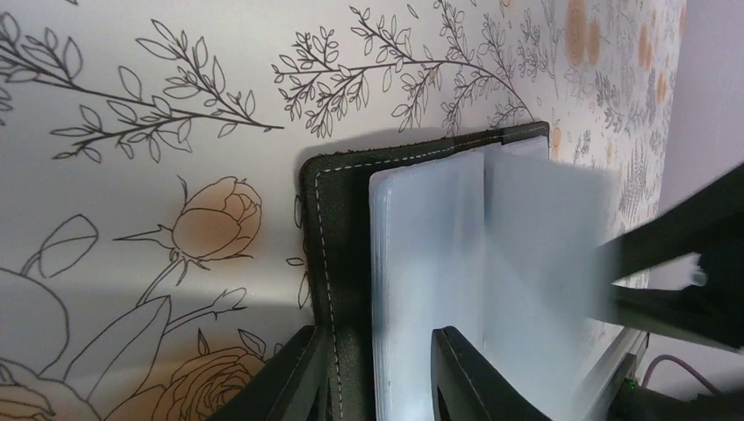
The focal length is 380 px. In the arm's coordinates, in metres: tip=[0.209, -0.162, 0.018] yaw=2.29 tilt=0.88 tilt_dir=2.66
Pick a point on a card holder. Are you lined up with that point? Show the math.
Card holder: pixel (334, 174)
Spot straight below the gripper: (348, 332)
Error right in the picture ~ -0.004 m
Error up in the picture ~ 0.043 m
Picture right, in the arm's axes = (cos(yaw), sin(yaw)) = (cos(2.29), sin(2.29)) = (-0.659, 0.752)
Picture up, in the arm's axes = (-sin(yaw), cos(yaw)) = (-0.752, -0.659)
Move = error right * picture right + error up * picture up = -0.004 * (-0.659, 0.752) + 0.043 * (-0.752, -0.659) = (-0.030, -0.031) m
Goal = tip + move = (0.209, -0.162) + (-0.030, -0.031) = (0.179, -0.193) m
Distance to move = sqrt((-0.030)**2 + (-0.031)**2) = 0.043 m
Lined up (within 0.02 m)? 0.043 >= 0.02, so no
